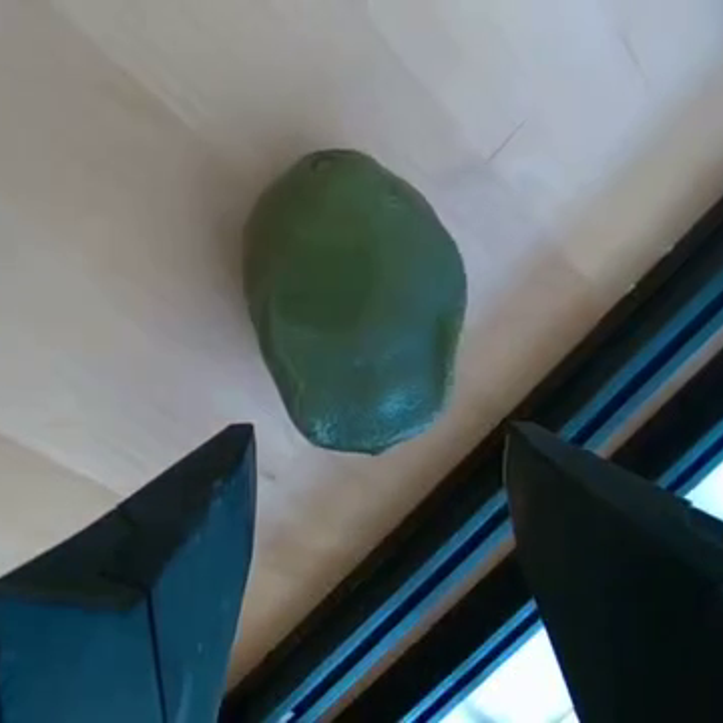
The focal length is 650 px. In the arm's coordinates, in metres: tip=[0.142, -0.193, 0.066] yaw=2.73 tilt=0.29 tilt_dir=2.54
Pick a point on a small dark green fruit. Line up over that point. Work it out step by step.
Small dark green fruit: at (356, 298)
Going straight down, the gripper lands at: (301, 379)
Gap right in the picture ~ 0.011 m
Gap up in the picture ~ 0.018 m
Picture right, in the arm's axes = (cos(yaw), sin(yaw)) = (cos(2.73), sin(2.73)) = (-0.916, 0.400)
Picture up, in the arm's axes = (-sin(yaw), cos(yaw)) = (-0.400, -0.916)
Move = gap right * picture right + gap up * picture up = 0.011 * (-0.916, 0.400) + 0.018 * (-0.400, -0.916) = (-0.017, -0.012) m
New position = tip + move = (0.142, -0.193) + (-0.017, -0.012) = (0.125, -0.205) m
Distance to move = sqrt((-0.017)**2 + (-0.012)**2) = 0.021 m
Lined up to begin with (within 0.02 m)? 0.021 >= 0.02, so no
